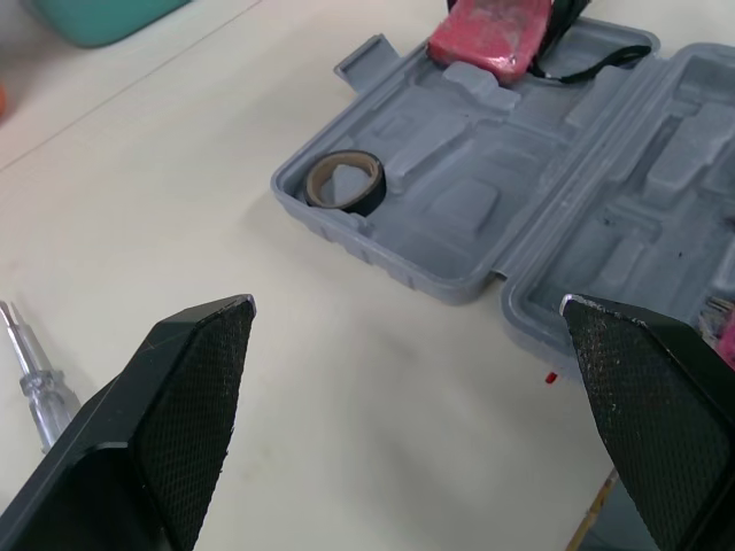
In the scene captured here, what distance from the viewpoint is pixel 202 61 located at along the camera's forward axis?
344mm

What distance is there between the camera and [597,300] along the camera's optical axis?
9.4cm

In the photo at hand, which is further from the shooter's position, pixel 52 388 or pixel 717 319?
pixel 52 388

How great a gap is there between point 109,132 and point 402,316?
0.255m

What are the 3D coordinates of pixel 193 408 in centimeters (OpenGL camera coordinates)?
(-2.7, -2.1, -6.9)

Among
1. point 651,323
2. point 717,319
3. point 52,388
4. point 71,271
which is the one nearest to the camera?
point 651,323

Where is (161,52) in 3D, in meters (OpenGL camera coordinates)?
(-0.168, 0.180, -0.364)

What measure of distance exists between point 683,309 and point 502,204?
0.085 m

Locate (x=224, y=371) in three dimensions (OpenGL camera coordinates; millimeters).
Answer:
(-26, -18, -82)

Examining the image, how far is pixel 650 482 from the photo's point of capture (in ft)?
0.230

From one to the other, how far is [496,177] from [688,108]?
102 mm

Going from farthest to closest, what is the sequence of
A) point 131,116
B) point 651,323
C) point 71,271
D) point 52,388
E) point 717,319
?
point 131,116 → point 71,271 → point 52,388 → point 717,319 → point 651,323

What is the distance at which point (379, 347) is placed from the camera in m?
0.186

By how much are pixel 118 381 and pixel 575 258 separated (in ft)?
0.571

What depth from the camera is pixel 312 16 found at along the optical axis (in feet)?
1.158

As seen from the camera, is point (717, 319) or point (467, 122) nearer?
point (717, 319)

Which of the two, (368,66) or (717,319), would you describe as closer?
(717,319)

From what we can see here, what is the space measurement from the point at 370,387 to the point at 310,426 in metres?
0.027

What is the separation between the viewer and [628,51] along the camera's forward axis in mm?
244

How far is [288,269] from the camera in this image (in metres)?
0.215

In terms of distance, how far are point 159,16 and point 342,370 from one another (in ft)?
1.253

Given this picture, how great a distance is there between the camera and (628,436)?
0.076m

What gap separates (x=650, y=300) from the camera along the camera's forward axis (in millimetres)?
174
